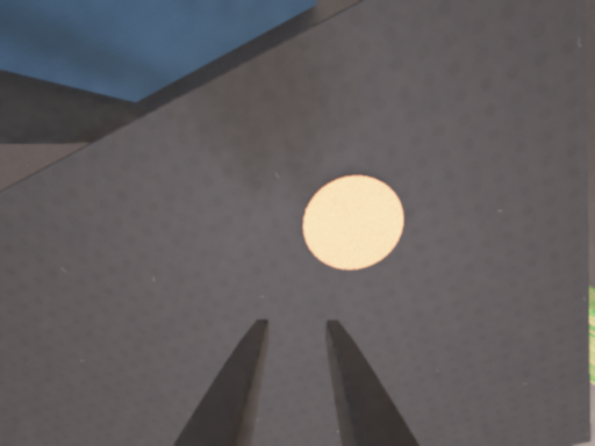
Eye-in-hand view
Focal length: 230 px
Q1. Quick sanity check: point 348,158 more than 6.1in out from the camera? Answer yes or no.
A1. yes

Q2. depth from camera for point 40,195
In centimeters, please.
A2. 22.2

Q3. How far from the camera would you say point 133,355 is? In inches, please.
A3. 11.4

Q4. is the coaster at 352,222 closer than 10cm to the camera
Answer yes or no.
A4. no

